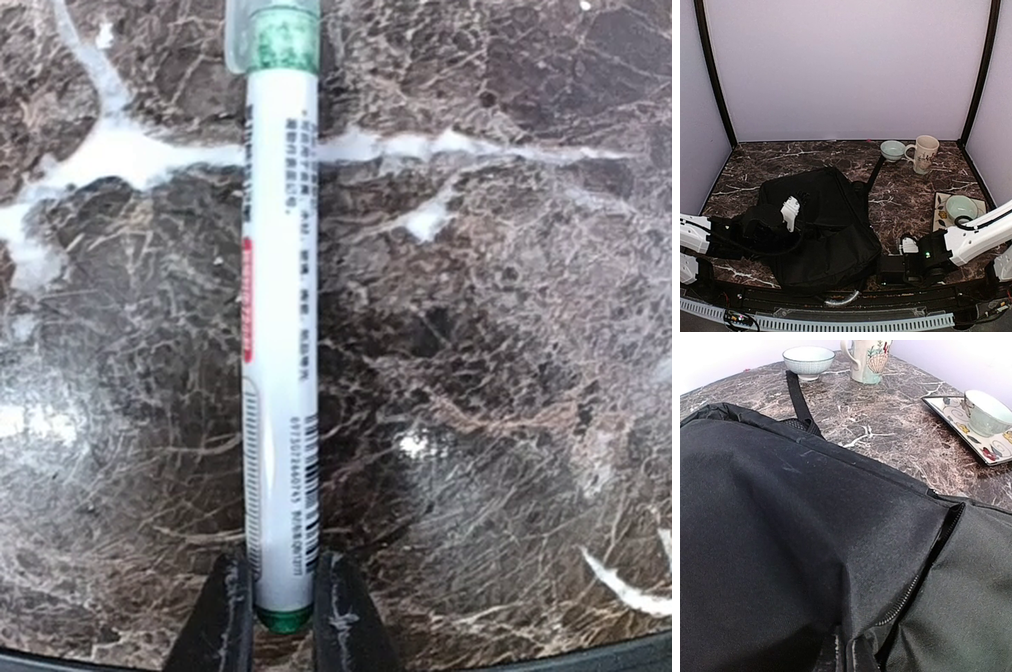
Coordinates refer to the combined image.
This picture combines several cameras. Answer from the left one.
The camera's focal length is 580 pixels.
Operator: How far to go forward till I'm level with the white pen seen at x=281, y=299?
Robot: 1.2 cm.
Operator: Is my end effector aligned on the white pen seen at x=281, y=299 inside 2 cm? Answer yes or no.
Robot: No.
